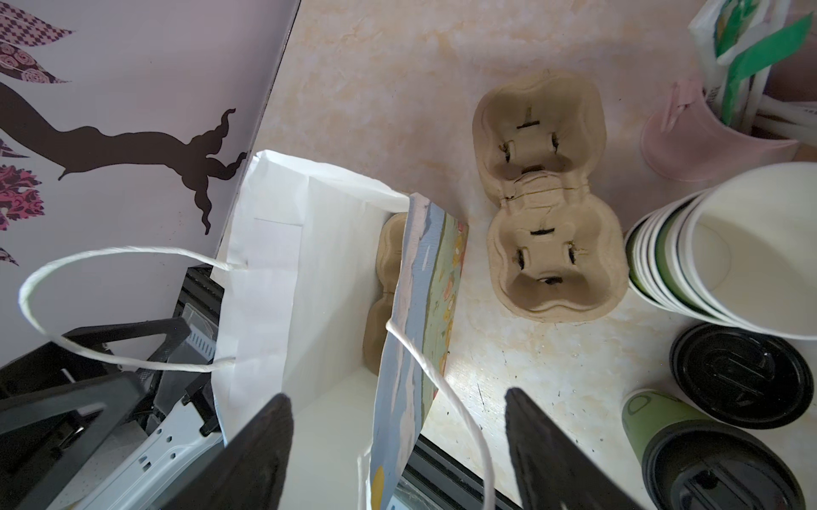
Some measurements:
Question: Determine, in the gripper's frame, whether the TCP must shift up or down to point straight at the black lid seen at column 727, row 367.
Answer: Down.

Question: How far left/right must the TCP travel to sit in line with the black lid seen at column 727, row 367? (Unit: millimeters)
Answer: Right 326mm.

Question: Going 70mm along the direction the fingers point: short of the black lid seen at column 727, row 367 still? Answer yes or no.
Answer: Yes.

